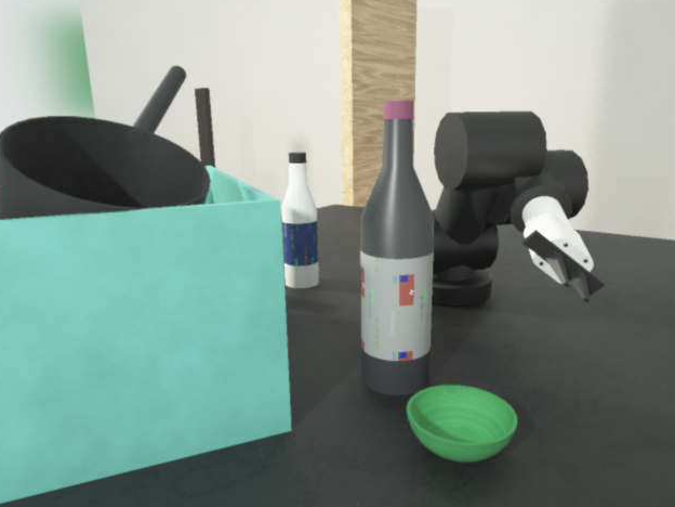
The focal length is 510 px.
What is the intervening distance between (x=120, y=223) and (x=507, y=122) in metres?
0.491

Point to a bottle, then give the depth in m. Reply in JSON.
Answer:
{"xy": [300, 228], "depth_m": 0.864}

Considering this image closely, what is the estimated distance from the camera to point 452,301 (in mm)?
784

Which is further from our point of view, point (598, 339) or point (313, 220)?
point (313, 220)

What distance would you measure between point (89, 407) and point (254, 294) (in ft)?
0.517

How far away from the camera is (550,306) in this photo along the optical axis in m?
0.786

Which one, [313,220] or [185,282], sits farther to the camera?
[313,220]

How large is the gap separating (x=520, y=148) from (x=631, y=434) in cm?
35.4

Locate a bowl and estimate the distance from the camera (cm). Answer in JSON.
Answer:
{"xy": [461, 421], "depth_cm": 48.0}

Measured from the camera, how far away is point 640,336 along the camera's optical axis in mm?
673

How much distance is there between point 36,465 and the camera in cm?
40.1

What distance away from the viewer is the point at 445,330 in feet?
2.303

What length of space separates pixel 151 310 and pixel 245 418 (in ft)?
0.439

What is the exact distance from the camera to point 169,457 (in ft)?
1.452

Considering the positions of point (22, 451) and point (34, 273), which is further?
point (22, 451)

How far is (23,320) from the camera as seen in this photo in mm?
374

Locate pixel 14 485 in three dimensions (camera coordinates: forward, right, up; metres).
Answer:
(0.399, -0.253, -0.182)

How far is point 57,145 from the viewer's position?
48.9cm

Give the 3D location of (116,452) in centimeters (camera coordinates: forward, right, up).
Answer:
(42.3, -18.4, -16.5)
